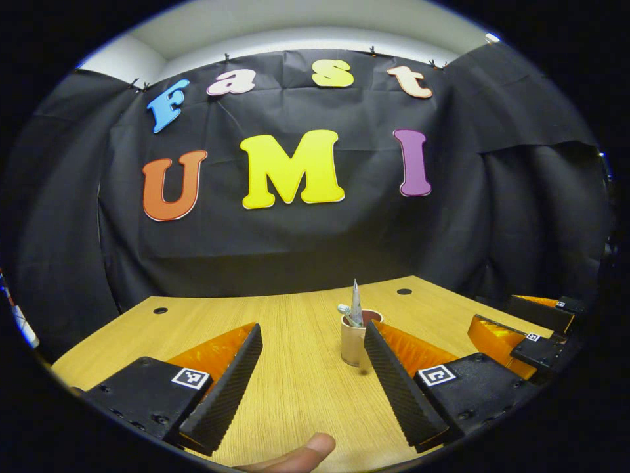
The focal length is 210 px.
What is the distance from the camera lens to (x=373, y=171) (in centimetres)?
74.1

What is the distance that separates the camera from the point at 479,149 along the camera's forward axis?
0.678m

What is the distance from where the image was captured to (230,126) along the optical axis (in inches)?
25.61

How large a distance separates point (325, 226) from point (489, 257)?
0.839 metres

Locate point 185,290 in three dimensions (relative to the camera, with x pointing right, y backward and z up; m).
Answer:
(-0.496, -0.668, -0.229)

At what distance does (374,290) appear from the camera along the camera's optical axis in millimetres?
707

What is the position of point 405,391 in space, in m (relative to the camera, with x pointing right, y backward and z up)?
(0.041, -0.062, -0.078)

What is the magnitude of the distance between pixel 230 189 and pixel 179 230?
0.255 meters

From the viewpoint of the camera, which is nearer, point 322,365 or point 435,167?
point 322,365

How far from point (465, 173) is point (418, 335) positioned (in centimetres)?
79.0

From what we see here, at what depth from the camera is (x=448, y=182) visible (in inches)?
29.65

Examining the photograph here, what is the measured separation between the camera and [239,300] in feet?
2.207

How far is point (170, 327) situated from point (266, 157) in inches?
27.05

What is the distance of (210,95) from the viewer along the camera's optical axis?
61.6 centimetres

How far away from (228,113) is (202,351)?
2.872ft

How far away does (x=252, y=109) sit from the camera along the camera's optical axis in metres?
0.655

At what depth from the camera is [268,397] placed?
0.231 meters

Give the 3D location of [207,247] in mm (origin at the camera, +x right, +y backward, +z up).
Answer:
(-380, -670, -42)

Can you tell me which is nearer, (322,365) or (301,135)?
(322,365)

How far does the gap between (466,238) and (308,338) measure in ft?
2.639
